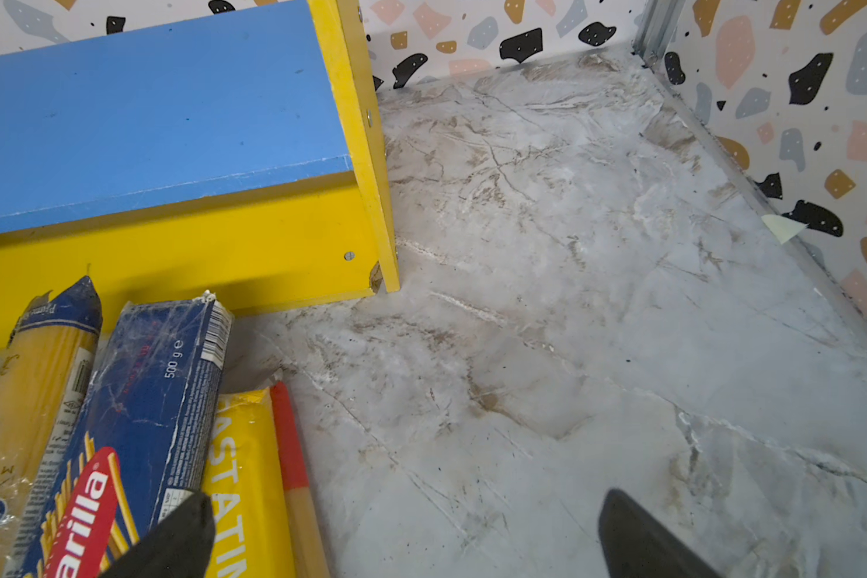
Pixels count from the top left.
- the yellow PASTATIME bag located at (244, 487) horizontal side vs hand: left
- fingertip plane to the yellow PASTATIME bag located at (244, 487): 9 cm
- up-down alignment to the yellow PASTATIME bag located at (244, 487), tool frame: down: 11 cm
